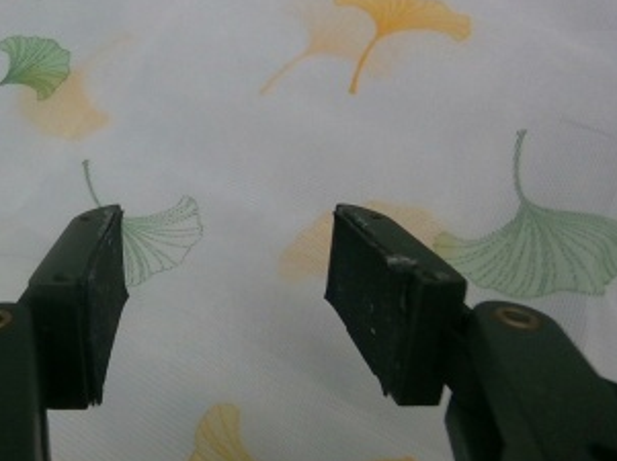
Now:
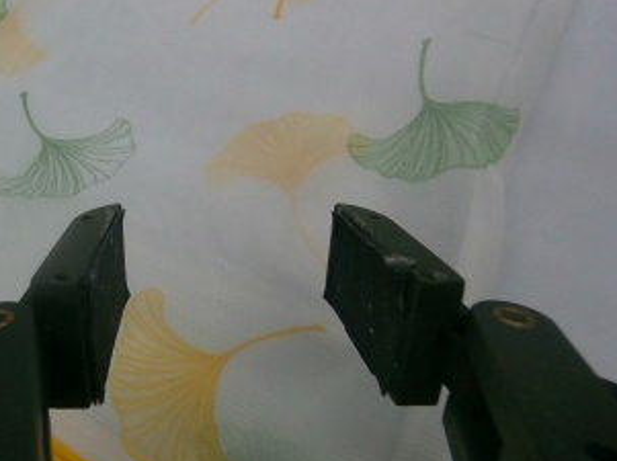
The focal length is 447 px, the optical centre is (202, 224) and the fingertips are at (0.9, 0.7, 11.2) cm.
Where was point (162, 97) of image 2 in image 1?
[232, 175]
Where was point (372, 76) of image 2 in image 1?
[460, 167]
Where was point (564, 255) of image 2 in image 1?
out of view
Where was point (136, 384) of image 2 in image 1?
out of view
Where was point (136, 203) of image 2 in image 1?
[203, 295]
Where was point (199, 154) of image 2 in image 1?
[272, 243]
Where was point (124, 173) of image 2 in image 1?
[191, 260]
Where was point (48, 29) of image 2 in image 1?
[111, 92]
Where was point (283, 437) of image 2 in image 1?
out of view
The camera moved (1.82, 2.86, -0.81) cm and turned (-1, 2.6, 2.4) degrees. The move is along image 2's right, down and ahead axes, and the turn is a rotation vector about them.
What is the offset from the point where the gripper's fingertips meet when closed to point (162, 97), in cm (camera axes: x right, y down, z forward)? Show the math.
In image 1: (232, 175)
Lens distortion: small
Corrected for the turn = (232, 175) rotated by (1, -2.6, -2.4) degrees = (209, 166)
Disparity in y = 166 − 97 = 69 px
Pixels from centre = 166 − 224 = -58 px
Depth = (focal length × move down − pixels from centre × move ahead) / disparity = (447 × 2.86 − (-58) × (-0.81)) / 69 = (1278.42 − 46.98) / 69 = 1231.44 / 69 = 17.8 cm
Right of the camera = (x − centre x) × depth / focal length = (162 − 202) × 17.8 / 447 = -1.6 cm
Down from the camera = (y − centre y) × depth / focal length = (97 − 224) × 17.8 / 447 = -5.1 cm
Offset = (right, down, depth) − fingertips = (-1.6, -5.1, 17.8) − (0.9, 0.7, 11.2) = (-2.5, -5.8, 6.6) cm
Between the fingers? no
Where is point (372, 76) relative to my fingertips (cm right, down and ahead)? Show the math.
In image 1: (460, 167)
Lens distortion: small
Corrected for the turn = (460, 167) rotated by (1, -2.6, -2.4) degrees = (432, 150)
Disparity in y = 150 − 76 = 74 px
Pixels from centre = 150 − 224 = -74 px
Depth = (focal length × move down − pixels from centre × move ahead) / disparity = (447 × 2.86 − (-74) × (-0.81)) / 74 = (1278.42 − 59.94) / 74 = 1218.48 / 74 = 16.5 cm
Right of the camera = (x − centre x) × depth / focal length = (372 − 202) × 16.5 / 447 = 6.3 cm
Down from the camera = (y − centre y) × depth / focal length = (76 − 224) × 16.5 / 447 = -5.5 cm
Offset = (right, down, depth) − fingertips = (6.3, -5.5, 16.5) − (0.9, 0.7, 11.2) = (5.4, -6.2, 5.3) cm
Between the fingers? no
